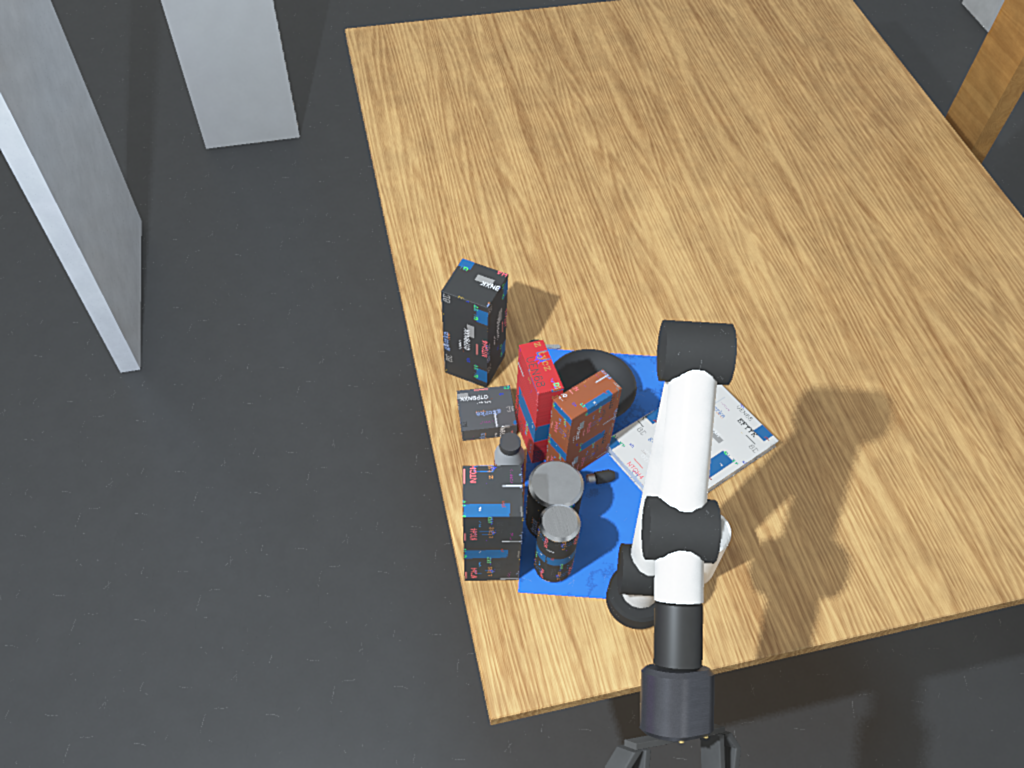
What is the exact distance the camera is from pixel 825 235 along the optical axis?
165.6 centimetres

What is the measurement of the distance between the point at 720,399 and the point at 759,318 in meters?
0.206

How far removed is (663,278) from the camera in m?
1.581

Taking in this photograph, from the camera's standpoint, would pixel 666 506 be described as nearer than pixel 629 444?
Yes

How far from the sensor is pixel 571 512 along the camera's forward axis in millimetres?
1157

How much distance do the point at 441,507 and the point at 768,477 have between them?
0.904 meters

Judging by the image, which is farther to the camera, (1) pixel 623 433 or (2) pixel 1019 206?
(2) pixel 1019 206

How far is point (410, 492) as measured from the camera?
6.833ft

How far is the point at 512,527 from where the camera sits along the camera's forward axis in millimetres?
1116

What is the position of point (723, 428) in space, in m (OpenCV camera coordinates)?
(0.321, 0.068, 1.379)

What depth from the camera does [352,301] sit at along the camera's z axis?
94.99 inches

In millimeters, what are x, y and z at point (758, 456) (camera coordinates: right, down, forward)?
(371, 109, 1367)

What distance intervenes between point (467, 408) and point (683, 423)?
53.4 centimetres

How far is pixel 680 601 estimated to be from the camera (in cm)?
88.0

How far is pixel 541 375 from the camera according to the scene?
122.3cm

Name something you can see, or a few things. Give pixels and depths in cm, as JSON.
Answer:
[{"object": "can", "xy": [552, 490], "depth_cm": 120.2}]

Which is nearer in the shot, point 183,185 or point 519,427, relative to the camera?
point 519,427

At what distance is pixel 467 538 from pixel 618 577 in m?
0.201
